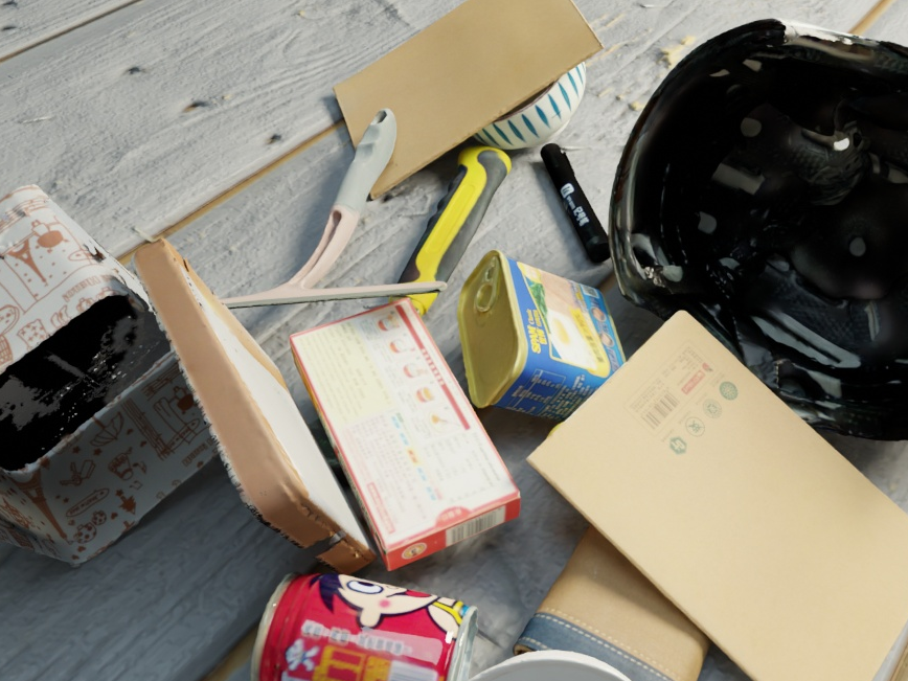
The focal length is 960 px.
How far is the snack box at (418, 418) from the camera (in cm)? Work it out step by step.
Edges: (357, 313), (458, 542)
Actual span ≈ 14.1 cm
Span in the image = √((458 − 357)² + (542 − 313)²) = 250 px
Depth = focal length × actual span / span in the image = 960 × 14.1 / 250 = 54.1 cm
